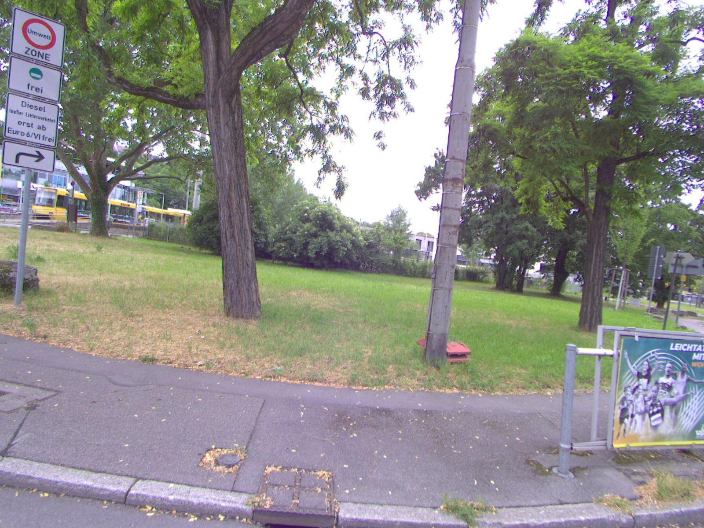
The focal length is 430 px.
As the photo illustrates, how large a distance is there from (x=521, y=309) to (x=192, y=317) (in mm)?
10792

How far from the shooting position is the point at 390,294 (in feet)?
46.1

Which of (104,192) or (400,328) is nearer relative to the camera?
(400,328)

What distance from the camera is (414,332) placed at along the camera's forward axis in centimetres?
774

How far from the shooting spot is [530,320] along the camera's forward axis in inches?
476

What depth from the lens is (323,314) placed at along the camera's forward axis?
8439mm

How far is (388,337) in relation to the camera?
24.1 ft

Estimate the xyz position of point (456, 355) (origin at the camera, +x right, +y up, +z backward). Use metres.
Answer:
(1.42, -1.19, -5.83)

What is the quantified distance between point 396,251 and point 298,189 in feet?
94.5

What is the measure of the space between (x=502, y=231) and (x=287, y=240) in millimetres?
13831

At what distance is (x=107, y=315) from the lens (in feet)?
21.1

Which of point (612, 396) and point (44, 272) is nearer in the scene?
point (612, 396)

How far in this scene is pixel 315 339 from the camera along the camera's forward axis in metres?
6.41

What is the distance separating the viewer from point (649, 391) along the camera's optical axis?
11.5ft

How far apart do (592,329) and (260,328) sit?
28.4 feet

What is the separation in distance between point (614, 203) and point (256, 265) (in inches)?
340

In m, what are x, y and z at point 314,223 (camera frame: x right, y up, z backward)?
(-2.06, 2.14, -24.05)

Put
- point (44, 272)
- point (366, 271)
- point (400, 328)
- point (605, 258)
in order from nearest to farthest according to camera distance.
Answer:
point (400, 328), point (44, 272), point (605, 258), point (366, 271)

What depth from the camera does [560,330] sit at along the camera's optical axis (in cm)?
1061

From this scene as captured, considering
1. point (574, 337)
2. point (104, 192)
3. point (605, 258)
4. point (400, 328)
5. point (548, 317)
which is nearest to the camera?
point (400, 328)

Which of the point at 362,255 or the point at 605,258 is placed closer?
the point at 605,258

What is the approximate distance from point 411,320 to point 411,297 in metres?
4.80

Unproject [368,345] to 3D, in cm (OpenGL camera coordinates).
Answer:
(24, -119, -652)
